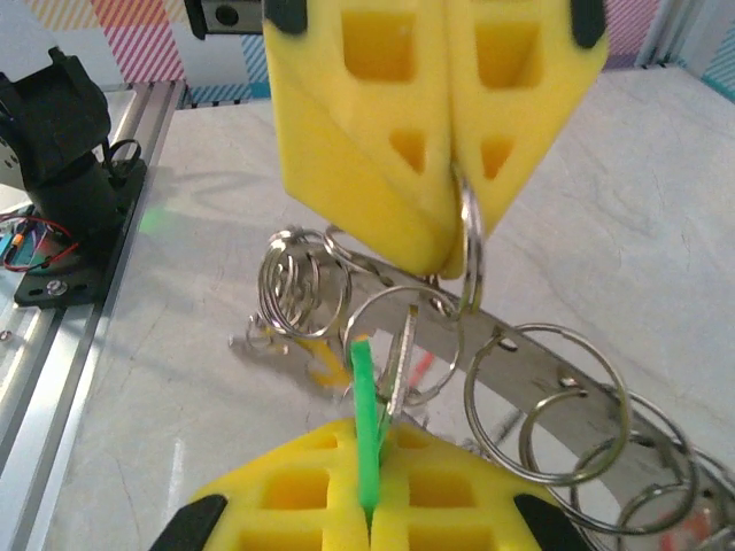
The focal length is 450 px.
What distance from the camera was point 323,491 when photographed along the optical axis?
0.07m

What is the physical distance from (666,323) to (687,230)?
0.402ft

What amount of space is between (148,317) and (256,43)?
44.4cm

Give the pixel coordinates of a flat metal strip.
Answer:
(540, 350)

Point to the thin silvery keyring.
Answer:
(471, 243)

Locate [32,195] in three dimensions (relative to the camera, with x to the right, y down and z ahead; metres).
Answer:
(-0.268, -0.066, 0.364)

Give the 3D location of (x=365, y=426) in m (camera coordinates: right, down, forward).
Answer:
(0.001, 0.021, 0.063)

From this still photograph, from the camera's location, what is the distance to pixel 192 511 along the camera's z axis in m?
0.06

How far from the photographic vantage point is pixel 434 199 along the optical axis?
2.42 inches

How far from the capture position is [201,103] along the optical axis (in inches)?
24.84

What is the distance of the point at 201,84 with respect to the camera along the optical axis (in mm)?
649

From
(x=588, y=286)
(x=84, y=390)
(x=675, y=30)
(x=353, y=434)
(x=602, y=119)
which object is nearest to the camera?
(x=353, y=434)

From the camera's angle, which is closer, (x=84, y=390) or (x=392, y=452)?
(x=392, y=452)

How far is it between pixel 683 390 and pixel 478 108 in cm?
32.6

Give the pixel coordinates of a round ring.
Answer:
[358, 321]

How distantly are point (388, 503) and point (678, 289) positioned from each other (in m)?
0.39

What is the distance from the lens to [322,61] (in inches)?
2.37

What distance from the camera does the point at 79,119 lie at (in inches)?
13.46

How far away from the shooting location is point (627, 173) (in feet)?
1.53

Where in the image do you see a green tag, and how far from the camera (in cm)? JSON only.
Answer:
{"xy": [365, 413], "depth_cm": 6.4}

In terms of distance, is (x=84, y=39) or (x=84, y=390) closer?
(x=84, y=390)
